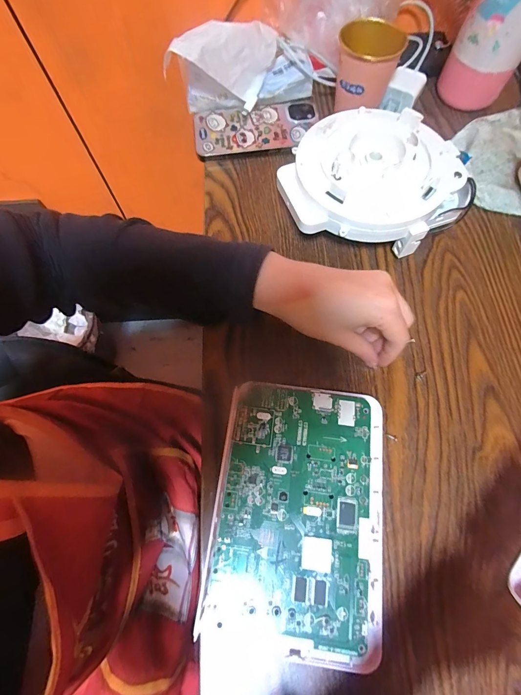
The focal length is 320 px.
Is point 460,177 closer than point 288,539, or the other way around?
point 288,539

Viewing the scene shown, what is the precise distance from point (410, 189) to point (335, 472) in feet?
0.788

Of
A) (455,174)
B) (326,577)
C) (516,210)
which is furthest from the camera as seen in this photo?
(516,210)

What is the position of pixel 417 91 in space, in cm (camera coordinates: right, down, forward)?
(17.4, -28.3, 35.7)

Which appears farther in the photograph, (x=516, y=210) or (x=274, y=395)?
(x=516, y=210)

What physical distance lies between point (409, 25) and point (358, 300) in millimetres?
409

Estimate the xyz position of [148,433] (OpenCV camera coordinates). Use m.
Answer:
(-0.136, 0.104, 0.391)

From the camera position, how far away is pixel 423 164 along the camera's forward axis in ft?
0.913

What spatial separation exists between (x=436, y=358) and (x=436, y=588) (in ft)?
0.569

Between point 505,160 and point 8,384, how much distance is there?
0.710 metres

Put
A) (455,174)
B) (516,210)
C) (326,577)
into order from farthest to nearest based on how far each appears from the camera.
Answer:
(516,210) > (455,174) > (326,577)

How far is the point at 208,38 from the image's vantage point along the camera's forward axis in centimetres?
31.0

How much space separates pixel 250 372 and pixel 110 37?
0.492 metres

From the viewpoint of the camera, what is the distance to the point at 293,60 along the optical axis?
361 mm

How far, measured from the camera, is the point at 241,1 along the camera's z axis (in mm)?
370

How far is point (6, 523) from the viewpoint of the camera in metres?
0.192

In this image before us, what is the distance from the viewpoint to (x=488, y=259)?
31.8 cm

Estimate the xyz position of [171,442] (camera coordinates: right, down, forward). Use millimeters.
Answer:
(-109, 116, 393)

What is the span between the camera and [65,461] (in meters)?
0.300

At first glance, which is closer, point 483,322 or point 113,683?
point 483,322

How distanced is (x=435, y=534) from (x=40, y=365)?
57.8 cm

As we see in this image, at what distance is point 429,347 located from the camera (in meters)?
0.287

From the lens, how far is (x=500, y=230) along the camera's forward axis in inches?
12.80
